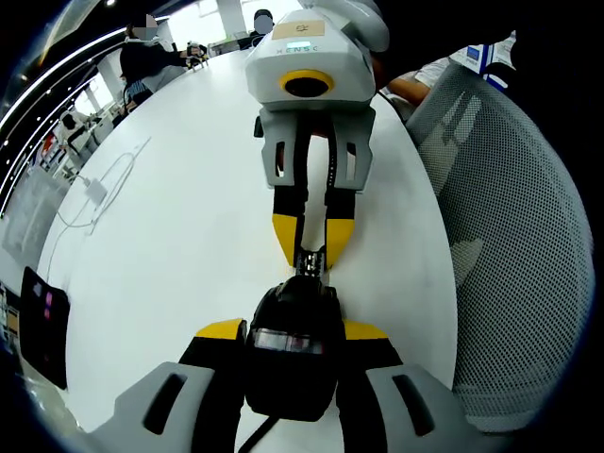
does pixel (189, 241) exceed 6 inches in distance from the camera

Yes.

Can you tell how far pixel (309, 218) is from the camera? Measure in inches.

It's roughly 8.1 inches from the lens.

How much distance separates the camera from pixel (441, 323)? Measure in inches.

Depth: 5.3 inches.

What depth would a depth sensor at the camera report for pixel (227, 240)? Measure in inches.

8.0 inches, roughly.

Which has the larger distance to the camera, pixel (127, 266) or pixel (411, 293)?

Pixel (127, 266).

